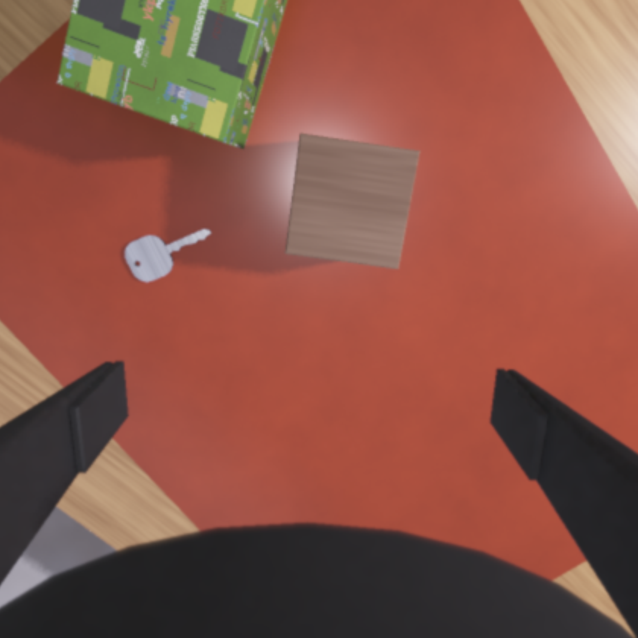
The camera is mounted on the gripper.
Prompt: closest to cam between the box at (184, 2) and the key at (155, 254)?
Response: The box.

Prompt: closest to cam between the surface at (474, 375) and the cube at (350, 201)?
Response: The cube at (350, 201).

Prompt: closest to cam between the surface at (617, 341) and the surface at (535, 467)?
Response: The surface at (535, 467).

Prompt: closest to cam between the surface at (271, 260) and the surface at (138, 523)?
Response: The surface at (271, 260).

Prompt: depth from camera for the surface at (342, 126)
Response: 311 mm.

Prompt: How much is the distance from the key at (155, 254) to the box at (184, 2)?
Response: 148 mm.

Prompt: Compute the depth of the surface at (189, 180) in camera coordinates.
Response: 318 mm.

